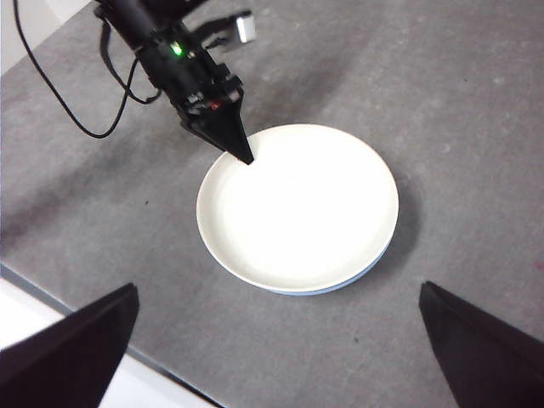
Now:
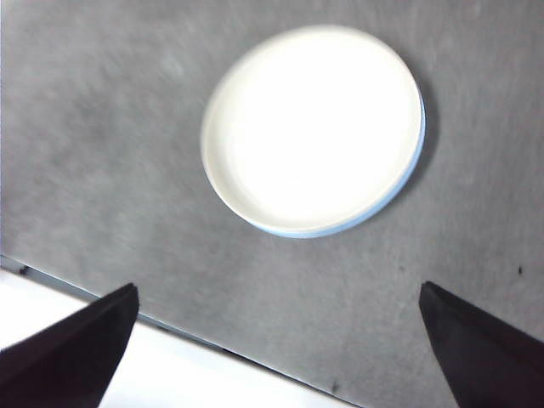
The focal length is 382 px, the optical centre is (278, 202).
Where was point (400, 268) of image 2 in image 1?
[355, 339]
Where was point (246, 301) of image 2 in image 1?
[216, 342]
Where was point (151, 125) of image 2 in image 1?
[164, 169]
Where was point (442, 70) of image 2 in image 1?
[413, 188]
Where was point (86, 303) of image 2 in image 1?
[60, 315]
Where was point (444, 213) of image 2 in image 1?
[397, 300]
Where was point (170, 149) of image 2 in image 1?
[177, 194]
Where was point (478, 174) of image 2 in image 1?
[428, 275]
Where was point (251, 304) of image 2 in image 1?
[220, 346]
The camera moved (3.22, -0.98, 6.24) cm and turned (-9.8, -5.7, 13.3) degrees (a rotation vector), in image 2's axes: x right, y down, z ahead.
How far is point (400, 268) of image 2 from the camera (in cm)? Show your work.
Same point in image 1: (355, 339)
Lens distortion: small
Corrected for the turn = (355, 339) rotated by (9.8, 5.7, -13.3) degrees = (413, 247)
Disparity in y = 247 - 268 = -21 px
Pixels from centre = 247 - 202 = 45 px
Depth = (focal length · move down - pixels from centre · move ahead) / disparity = (382 · (-0.98) - 45 · 6.24) / (-21) = (-374.36 - 280.8) / (-21) = -655.16 / (-21) = 31.2 cm
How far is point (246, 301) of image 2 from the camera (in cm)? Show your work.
Same point in image 1: (216, 342)
Lens distortion: small
Corrected for the turn = (216, 342) rotated by (9.8, 5.7, -13.3) degrees = (281, 277)
Disparity in x = 281 - 246 = 35 px
Pixels from centre = 281 - 278 = 3 px
Depth = (focal length · move right - pixels from centre · move ahead) / disparity = (382 · 3.22 - 3 · 6.24) / 35 = (1230.04 - 18.72) / 35 = 1211.32 / 35 = 34.6 cm
